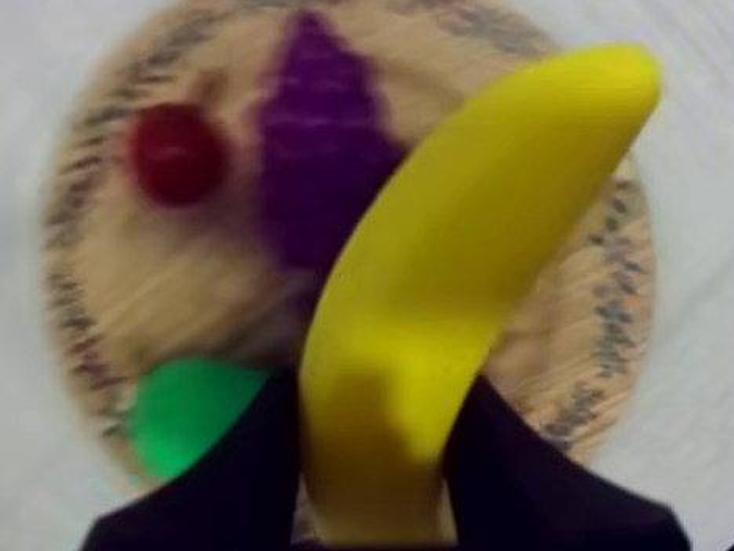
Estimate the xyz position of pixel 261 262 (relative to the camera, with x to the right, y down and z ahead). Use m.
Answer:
(-0.054, -0.006, 0.308)

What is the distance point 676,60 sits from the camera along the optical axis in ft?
0.930

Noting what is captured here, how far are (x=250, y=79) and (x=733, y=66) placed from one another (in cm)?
26.5

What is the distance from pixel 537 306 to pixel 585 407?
0.060 m

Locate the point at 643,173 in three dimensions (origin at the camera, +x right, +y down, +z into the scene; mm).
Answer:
(145, -53, 292)

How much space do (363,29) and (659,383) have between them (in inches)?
9.65

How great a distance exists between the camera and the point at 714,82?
0.929 feet

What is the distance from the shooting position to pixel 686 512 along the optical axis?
31.2 centimetres

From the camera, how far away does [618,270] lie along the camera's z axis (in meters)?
0.287

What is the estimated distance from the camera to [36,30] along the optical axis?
299mm

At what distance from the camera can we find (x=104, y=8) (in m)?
0.297

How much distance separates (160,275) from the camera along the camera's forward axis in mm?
311

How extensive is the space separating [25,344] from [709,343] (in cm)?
40.0

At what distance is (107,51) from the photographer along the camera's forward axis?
0.976 ft

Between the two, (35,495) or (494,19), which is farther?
(35,495)

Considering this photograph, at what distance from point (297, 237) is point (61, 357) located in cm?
16.5

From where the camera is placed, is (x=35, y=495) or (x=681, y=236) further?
(x=35, y=495)

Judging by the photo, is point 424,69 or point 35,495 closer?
point 424,69

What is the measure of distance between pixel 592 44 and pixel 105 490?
0.378 metres

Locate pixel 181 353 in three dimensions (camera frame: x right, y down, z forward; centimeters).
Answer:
(-10.0, 4.2, 31.6)

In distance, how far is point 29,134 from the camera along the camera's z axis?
0.308 m
